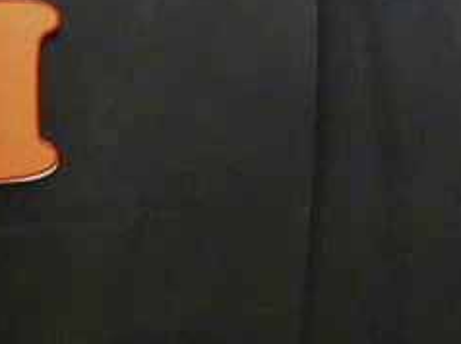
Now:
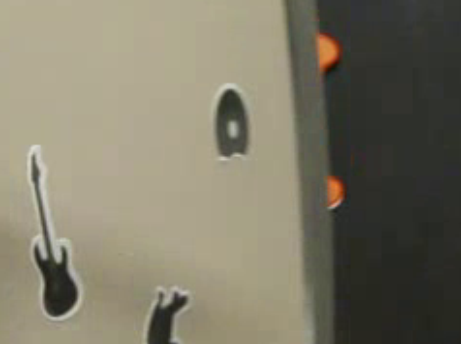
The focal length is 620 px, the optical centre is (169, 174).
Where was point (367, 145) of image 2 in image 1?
[86, 115]
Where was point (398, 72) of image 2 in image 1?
[126, 44]
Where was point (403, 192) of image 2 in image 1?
[119, 164]
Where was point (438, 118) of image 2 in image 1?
[161, 93]
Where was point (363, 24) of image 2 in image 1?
out of view
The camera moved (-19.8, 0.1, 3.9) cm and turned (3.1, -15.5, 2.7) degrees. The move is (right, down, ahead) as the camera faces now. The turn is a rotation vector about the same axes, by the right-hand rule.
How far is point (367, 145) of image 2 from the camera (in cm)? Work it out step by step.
Same point in image 1: (86, 115)
Lens distortion: too large to triangulate
Estimated depth ≈ 98.8 cm
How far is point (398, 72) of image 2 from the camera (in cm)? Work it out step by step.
Same point in image 1: (126, 44)
Lens distortion: too large to triangulate
Estimated depth ≈ 97.6 cm
